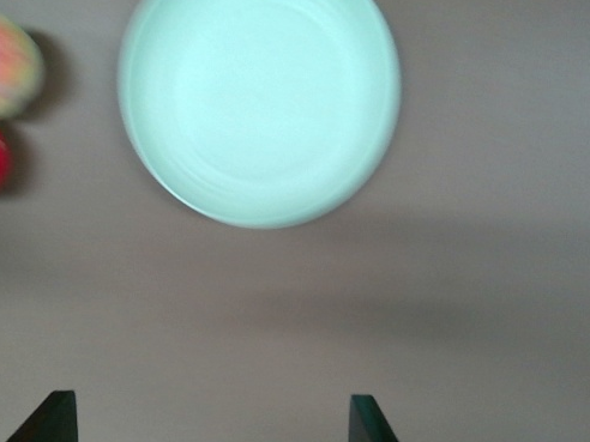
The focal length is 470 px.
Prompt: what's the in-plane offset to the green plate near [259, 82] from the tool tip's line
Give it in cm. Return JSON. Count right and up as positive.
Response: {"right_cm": 2, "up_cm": 16}

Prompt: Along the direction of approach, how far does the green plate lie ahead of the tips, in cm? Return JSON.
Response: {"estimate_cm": 26}

